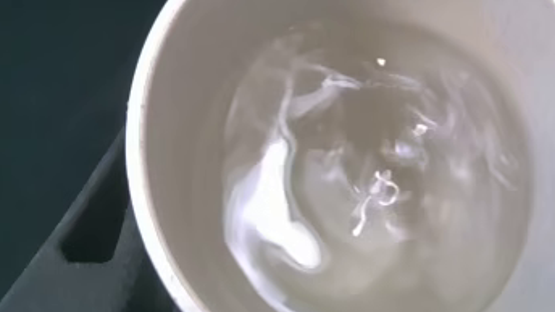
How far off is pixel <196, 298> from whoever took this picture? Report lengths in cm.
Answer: 6.9
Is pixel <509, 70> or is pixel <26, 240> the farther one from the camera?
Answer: pixel <26, 240>
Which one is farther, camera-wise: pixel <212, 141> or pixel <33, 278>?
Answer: pixel <212, 141>
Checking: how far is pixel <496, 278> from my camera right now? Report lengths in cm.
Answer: 9.7
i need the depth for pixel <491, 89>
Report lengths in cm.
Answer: 10.2
